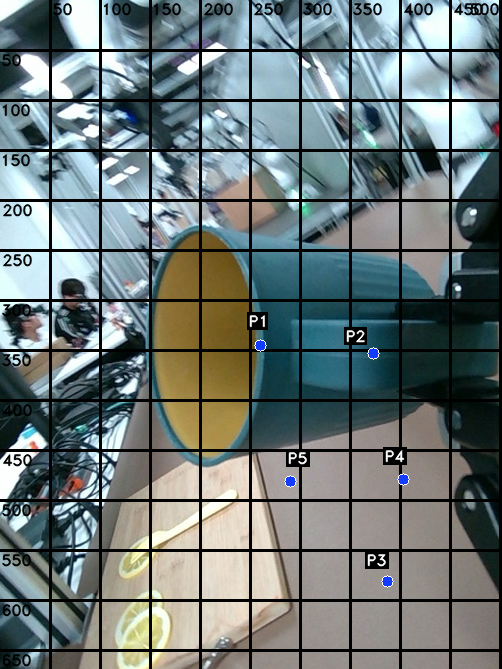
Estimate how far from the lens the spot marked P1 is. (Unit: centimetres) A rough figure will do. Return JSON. {"estimate_cm": 12}
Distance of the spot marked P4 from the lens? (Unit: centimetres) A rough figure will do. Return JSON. {"estimate_cm": 46}
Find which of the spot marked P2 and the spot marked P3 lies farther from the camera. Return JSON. {"estimate": "spot marked P3"}
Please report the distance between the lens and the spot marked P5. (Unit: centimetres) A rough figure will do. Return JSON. {"estimate_cm": 56}
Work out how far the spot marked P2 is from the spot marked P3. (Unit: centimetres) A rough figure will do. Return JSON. {"estimate_cm": 35}
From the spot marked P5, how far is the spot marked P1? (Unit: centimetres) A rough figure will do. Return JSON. {"estimate_cm": 48}
